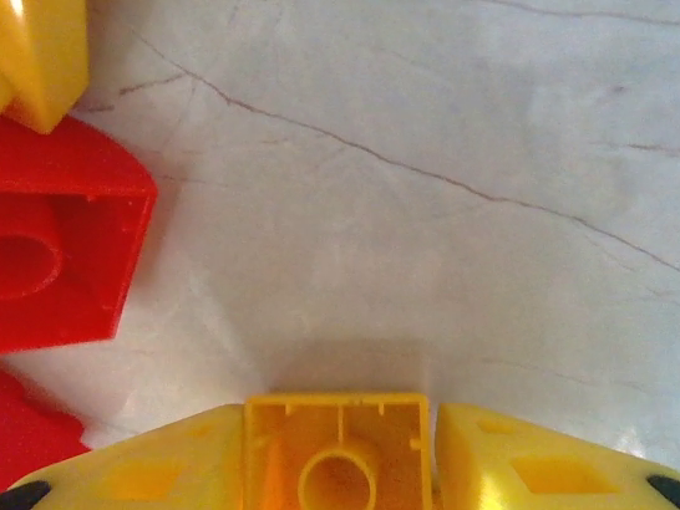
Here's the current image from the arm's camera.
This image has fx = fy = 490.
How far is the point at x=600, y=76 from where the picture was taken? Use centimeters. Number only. 5.9
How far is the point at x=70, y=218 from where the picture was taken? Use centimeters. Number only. 6.5
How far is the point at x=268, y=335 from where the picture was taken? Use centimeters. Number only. 8.8
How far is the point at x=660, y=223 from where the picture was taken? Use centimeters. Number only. 7.0
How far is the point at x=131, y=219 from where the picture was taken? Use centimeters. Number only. 6.5
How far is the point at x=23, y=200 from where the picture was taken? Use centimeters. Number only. 6.0
